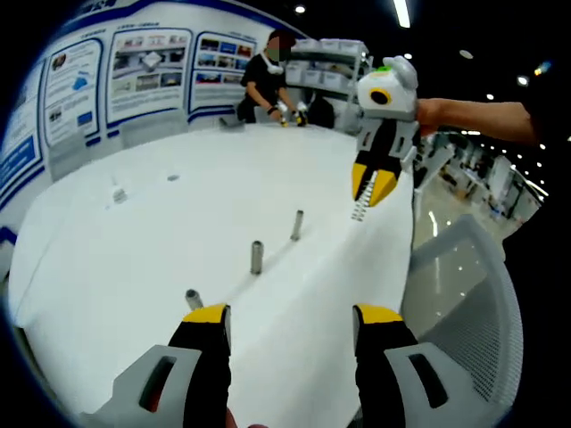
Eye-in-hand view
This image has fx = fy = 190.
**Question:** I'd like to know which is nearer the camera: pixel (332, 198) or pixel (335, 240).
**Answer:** Pixel (335, 240).

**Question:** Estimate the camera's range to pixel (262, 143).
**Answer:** Approximately 0.845 meters.

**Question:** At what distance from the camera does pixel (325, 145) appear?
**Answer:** Approximately 1.012 meters.

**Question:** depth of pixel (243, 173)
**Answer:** Approximately 0.531 meters.

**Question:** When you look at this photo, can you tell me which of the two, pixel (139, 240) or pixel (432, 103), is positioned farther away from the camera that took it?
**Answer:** Pixel (139, 240).

